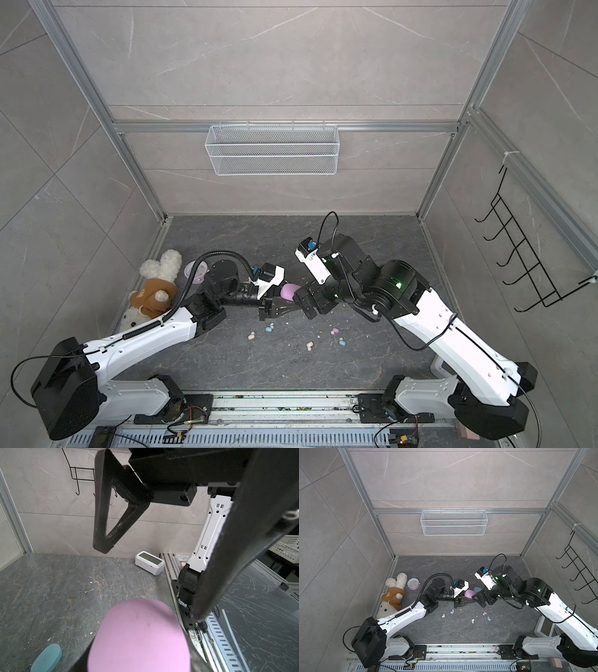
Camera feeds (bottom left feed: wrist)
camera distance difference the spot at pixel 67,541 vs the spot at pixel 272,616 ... 177 millimeters
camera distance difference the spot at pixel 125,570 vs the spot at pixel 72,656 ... 525 millimeters
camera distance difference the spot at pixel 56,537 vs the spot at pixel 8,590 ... 213 millimeters
